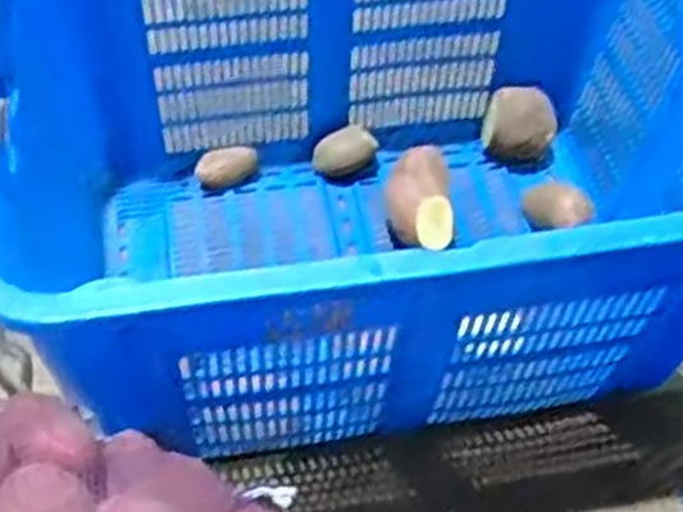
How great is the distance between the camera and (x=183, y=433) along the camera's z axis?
3.025ft

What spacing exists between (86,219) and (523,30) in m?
0.543

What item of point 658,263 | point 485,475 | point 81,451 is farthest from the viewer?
point 485,475

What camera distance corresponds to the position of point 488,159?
119.1 cm

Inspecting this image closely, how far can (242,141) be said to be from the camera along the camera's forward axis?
1.115 m

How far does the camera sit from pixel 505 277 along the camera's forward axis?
2.956 feet

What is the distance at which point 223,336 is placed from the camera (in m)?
0.909

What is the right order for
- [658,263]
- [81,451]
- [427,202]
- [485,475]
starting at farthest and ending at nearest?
1. [427,202]
2. [485,475]
3. [658,263]
4. [81,451]

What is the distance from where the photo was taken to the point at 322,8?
41.17 inches

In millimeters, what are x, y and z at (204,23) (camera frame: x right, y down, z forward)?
(-151, -256, 1032)

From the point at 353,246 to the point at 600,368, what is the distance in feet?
1.040

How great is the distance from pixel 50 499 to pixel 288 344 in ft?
1.295

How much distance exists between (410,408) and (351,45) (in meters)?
0.427

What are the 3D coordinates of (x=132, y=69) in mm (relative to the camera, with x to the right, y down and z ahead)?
(-231, -206, 1032)

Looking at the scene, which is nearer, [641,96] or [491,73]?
[641,96]

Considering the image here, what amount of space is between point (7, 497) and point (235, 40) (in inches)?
25.29

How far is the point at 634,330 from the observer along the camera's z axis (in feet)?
2.898

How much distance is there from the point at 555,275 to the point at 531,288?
2.6 cm

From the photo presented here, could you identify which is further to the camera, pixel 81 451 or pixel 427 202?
pixel 427 202

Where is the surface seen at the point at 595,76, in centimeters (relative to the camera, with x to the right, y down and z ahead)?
(29.1, -20.7, 108.9)

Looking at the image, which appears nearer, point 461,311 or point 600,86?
point 461,311

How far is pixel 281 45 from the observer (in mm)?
1064

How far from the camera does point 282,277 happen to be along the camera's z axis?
65.4 cm
